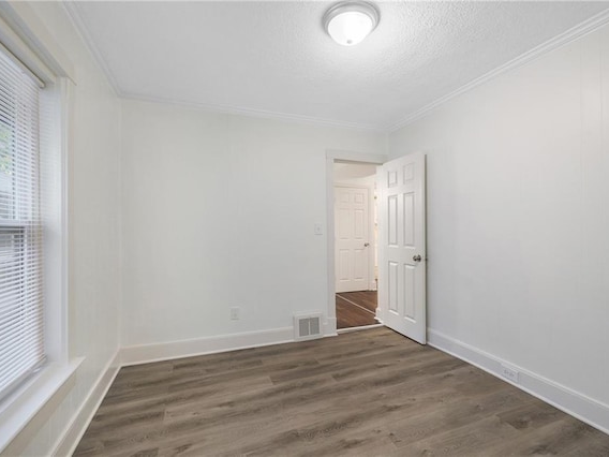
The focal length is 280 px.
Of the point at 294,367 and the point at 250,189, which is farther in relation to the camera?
the point at 250,189

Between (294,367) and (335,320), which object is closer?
(294,367)

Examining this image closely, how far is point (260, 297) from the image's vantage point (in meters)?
3.08

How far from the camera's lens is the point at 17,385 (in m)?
1.31

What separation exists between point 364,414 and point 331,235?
1.90 meters

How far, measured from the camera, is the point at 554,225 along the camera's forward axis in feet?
6.24

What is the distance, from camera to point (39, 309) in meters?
1.48

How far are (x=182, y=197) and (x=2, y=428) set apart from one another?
2049 millimetres

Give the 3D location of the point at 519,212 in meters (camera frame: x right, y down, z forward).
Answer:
(1.66, -0.12, 2.12)

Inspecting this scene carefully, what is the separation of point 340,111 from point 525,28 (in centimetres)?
166

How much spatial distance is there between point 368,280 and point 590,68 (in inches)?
183

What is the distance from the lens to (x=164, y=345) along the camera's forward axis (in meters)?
2.77

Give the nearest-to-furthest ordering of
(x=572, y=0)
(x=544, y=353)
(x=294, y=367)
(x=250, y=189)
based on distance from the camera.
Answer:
(x=572, y=0)
(x=544, y=353)
(x=294, y=367)
(x=250, y=189)

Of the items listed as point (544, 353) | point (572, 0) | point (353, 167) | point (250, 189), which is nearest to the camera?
point (572, 0)

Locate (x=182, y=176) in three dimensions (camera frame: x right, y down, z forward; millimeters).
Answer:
(-1201, -517, 2861)

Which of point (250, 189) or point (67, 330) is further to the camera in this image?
point (250, 189)

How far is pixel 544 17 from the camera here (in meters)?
1.66

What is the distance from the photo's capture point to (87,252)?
74.5 inches

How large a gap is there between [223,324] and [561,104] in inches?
132

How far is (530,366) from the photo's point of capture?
2.06m

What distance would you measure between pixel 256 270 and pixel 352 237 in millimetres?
3120

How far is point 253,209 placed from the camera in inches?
121

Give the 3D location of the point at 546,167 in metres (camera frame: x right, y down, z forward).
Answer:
(1.72, -0.43, 1.95)
